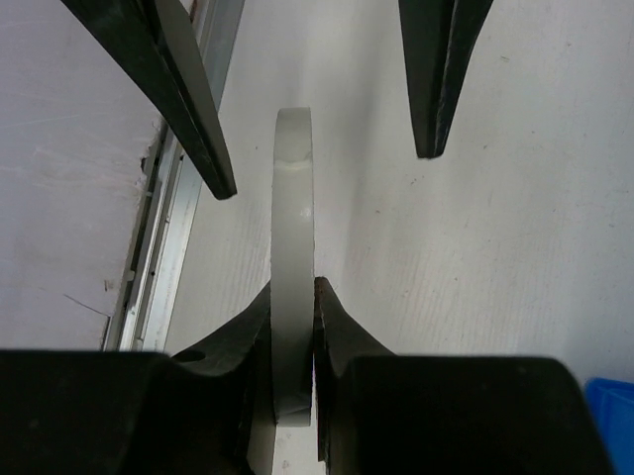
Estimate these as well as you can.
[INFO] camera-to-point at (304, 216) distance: 3.7 in
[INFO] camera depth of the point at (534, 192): 10.5 in
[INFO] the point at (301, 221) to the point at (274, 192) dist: 0.4 in
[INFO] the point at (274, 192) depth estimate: 3.8 in
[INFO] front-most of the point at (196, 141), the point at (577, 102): the point at (196, 141)
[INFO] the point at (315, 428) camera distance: 10.6 in
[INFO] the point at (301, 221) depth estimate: 3.7 in
